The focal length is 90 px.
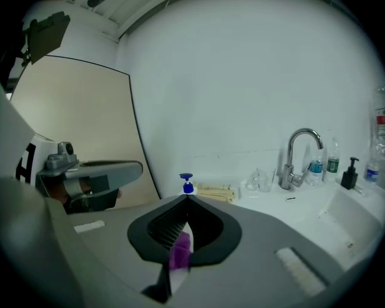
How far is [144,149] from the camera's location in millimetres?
677

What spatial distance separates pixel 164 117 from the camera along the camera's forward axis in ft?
1.831

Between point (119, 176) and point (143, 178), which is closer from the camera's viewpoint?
point (119, 176)

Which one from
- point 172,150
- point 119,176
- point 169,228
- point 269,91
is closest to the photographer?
point 169,228

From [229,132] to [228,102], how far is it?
146 mm

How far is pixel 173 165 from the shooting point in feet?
1.968

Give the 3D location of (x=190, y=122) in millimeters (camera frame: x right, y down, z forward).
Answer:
(-14, -173, 505)

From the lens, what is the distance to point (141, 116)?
630mm

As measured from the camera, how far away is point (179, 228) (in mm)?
89

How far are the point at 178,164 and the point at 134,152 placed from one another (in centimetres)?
33.6

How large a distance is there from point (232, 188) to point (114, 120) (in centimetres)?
83.7

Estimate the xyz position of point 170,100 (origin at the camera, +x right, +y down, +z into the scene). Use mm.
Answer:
(-138, -330, 521)

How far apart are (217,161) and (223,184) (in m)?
0.121

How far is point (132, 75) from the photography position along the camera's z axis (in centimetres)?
61.0

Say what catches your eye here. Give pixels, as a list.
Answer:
- dispenser [187,184]

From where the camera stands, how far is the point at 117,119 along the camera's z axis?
52.8 centimetres

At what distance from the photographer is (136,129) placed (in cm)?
64.4

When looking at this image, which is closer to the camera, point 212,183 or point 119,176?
point 119,176
